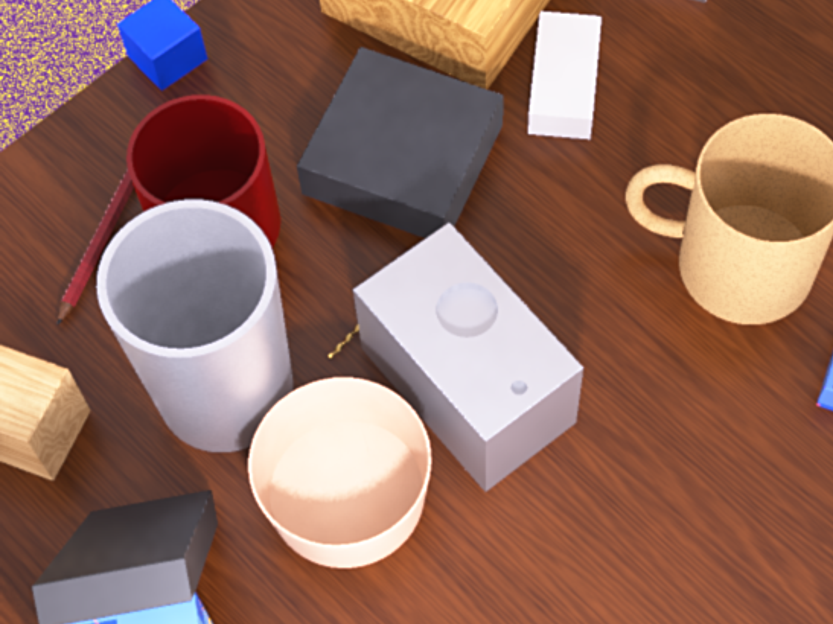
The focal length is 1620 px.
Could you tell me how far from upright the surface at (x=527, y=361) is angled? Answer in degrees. 90
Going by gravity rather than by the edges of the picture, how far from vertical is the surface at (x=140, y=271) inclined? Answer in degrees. 2
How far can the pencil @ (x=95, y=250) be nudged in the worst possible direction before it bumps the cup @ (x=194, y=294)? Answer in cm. 6.8
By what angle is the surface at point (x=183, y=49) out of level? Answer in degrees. 89
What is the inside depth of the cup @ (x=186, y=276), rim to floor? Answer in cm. 13.8
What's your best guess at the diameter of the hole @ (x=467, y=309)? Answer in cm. 3.5
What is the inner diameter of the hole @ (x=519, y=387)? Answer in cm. 0.9
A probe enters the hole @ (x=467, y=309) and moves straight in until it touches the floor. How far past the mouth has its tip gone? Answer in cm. 0.7
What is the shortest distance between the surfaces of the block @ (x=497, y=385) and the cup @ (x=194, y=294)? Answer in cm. 4.1
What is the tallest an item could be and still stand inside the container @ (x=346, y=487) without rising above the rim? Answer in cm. 4.8
